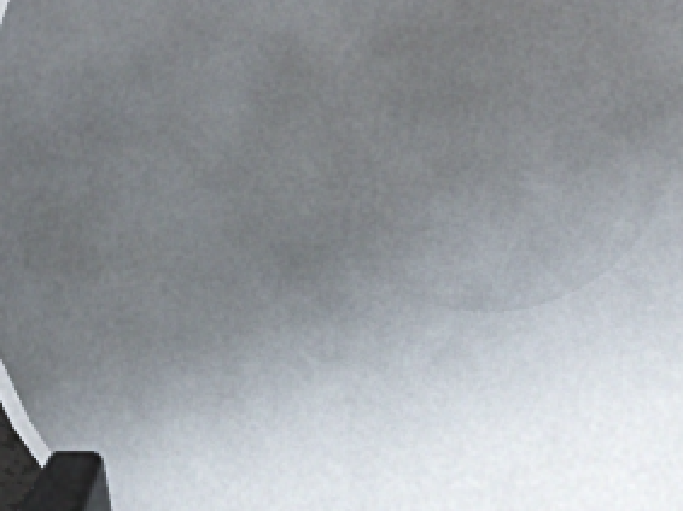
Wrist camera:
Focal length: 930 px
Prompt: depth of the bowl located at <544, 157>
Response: 6.8 in

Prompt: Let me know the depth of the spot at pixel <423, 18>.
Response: 6.4 in

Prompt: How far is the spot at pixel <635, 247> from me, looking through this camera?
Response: 7.1 in

